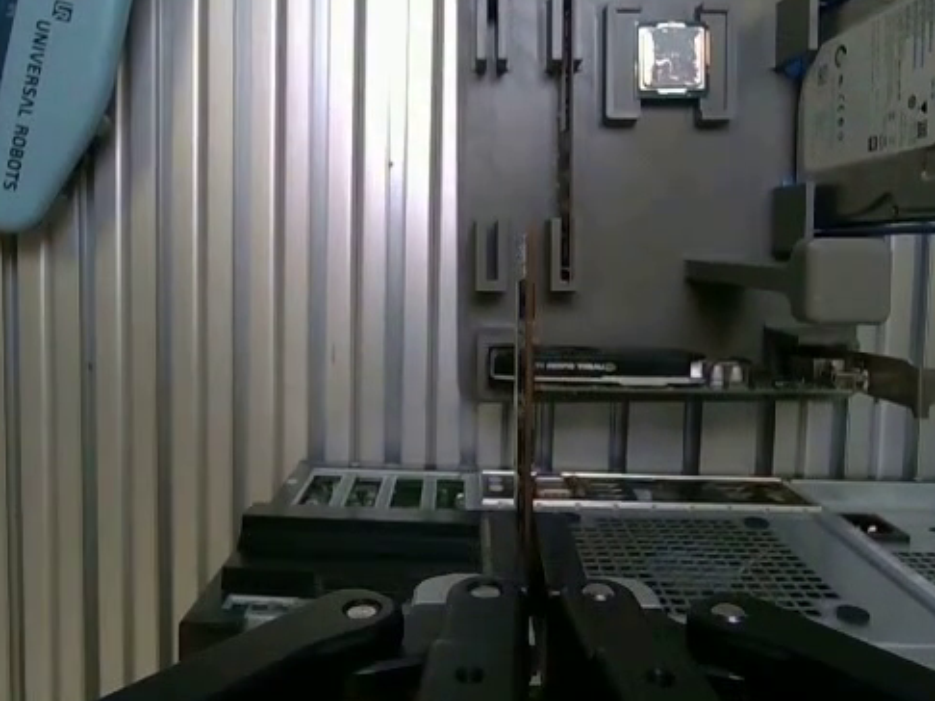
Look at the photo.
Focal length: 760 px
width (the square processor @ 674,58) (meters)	0.035
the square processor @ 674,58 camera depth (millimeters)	368
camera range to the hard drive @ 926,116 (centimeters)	28.1
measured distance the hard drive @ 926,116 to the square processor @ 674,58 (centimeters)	12.2
